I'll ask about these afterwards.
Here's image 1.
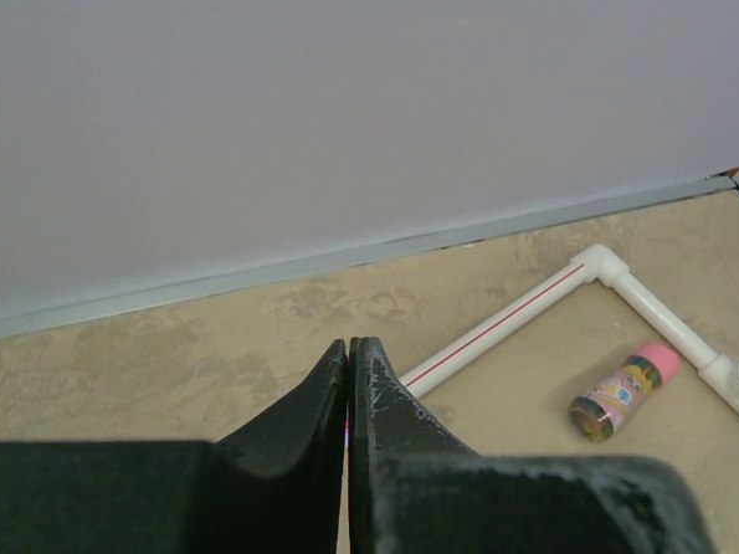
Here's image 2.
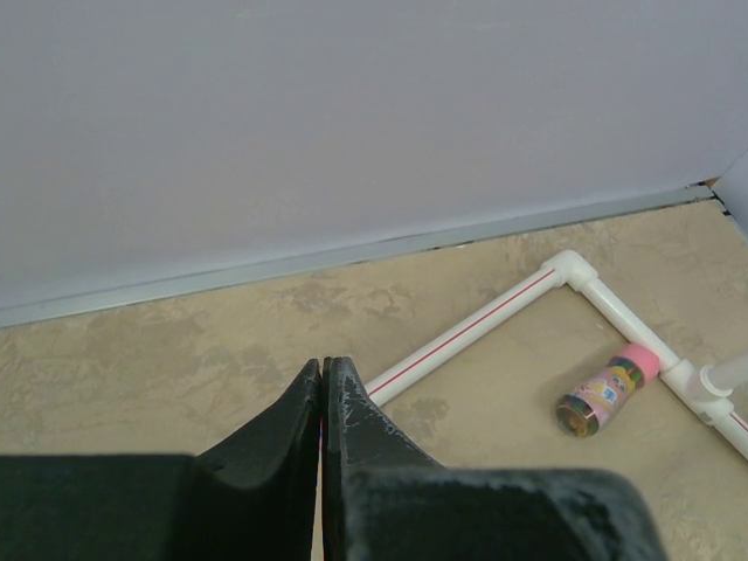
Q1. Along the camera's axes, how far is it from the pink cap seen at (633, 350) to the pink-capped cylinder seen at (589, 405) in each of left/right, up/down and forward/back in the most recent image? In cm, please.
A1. left by 7.0, down by 4.5, back by 5.0

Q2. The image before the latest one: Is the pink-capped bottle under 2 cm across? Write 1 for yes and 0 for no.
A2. 0

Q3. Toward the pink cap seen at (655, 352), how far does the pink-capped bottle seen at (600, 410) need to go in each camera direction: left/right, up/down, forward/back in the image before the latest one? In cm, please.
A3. right by 7.4, up by 4.4, forward by 4.8

